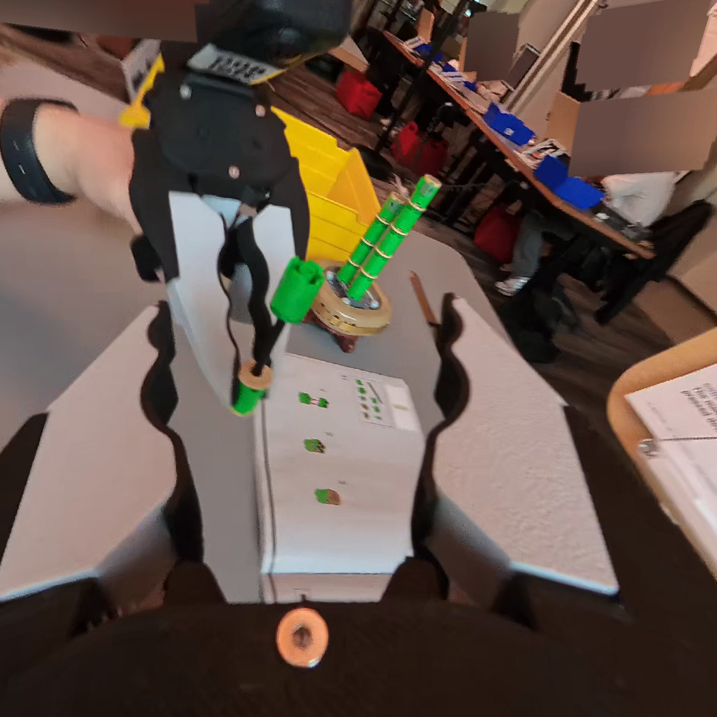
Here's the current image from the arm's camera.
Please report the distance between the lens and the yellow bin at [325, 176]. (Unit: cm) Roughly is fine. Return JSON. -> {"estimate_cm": 63}
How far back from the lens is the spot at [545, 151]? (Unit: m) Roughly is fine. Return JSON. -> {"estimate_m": 2.46}
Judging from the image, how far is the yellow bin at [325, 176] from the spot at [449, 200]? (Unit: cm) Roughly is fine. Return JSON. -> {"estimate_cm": 301}
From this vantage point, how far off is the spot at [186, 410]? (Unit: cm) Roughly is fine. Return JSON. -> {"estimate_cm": 31}
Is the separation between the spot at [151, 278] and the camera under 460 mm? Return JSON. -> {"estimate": true}
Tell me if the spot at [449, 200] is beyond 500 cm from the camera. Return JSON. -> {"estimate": false}
